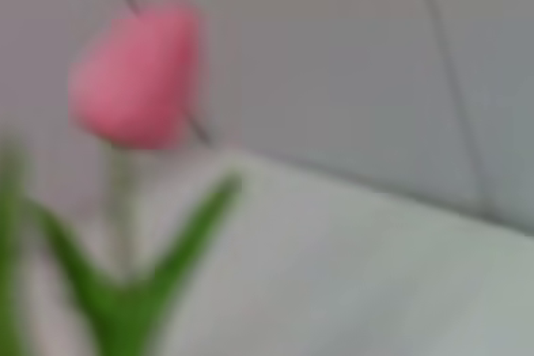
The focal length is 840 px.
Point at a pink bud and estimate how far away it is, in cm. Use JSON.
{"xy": [133, 84], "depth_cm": 23.2}
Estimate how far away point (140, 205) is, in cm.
74.3
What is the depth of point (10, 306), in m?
0.256
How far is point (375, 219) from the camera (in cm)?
59.0
